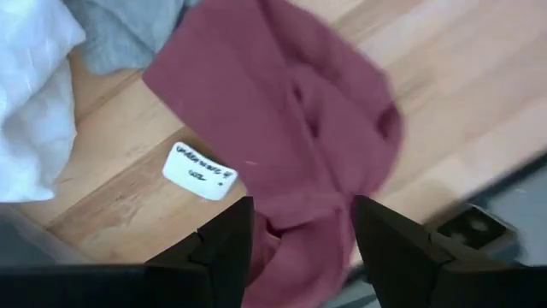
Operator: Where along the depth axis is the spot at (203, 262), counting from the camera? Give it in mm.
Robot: 59 mm
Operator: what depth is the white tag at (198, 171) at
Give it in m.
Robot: 0.203 m
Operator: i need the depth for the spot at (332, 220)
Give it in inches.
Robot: 7.9 in
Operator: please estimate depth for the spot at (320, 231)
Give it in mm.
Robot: 206 mm
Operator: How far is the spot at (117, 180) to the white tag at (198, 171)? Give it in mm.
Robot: 65 mm
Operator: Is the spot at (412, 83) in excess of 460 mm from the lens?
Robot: no
